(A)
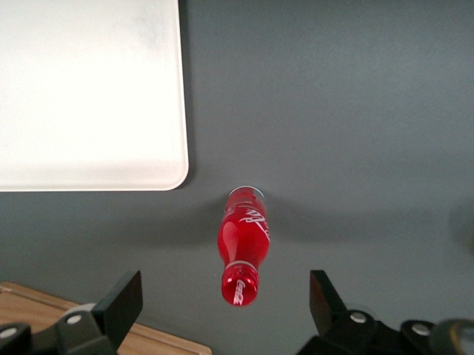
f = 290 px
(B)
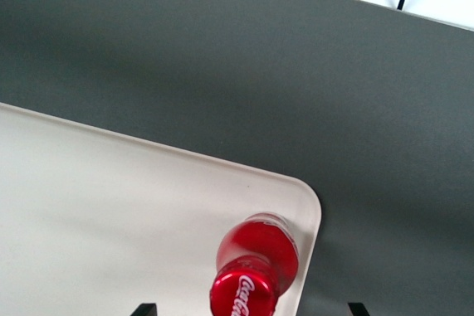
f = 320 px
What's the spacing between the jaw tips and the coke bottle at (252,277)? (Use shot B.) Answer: About 3.0cm
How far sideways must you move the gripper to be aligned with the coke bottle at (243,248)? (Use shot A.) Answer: Right: 1.2cm
